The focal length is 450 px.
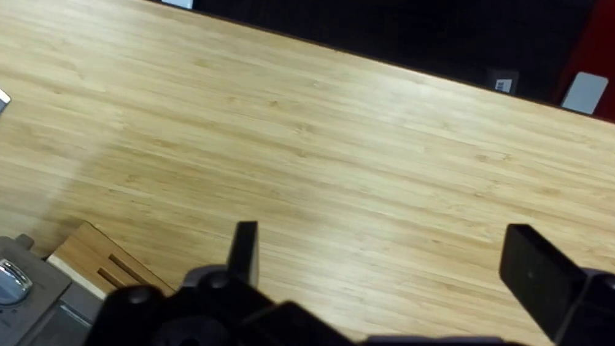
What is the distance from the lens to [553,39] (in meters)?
1.199

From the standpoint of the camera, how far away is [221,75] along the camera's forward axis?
42.7cm

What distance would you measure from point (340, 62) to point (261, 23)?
36.29 inches

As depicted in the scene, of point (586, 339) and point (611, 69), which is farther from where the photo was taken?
point (611, 69)

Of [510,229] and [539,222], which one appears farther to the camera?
[539,222]

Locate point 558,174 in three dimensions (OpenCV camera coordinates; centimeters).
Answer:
(23.7, 0.2, 43.0)

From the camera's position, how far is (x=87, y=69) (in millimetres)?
437

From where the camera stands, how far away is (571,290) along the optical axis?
123 mm

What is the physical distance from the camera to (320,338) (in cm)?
8.7

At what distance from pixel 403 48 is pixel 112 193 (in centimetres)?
96.8

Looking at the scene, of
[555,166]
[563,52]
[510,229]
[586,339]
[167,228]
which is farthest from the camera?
[563,52]

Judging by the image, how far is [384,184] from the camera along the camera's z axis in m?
0.451

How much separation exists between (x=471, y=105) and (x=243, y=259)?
0.342 metres

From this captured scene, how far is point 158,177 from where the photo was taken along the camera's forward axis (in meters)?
0.474

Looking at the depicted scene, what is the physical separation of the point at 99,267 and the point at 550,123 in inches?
18.51

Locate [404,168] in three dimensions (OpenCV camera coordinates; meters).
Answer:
(0.094, -0.005, 0.442)

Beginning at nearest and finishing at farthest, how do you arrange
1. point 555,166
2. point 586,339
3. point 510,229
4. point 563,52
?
point 586,339, point 510,229, point 555,166, point 563,52

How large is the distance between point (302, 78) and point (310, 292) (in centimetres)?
24.2

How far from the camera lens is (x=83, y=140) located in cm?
46.7

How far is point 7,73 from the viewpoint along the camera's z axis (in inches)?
17.59

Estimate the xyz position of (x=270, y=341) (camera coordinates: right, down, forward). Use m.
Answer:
(-0.007, 0.033, 0.087)

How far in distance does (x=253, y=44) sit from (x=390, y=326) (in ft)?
1.134

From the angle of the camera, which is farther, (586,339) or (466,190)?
(466,190)
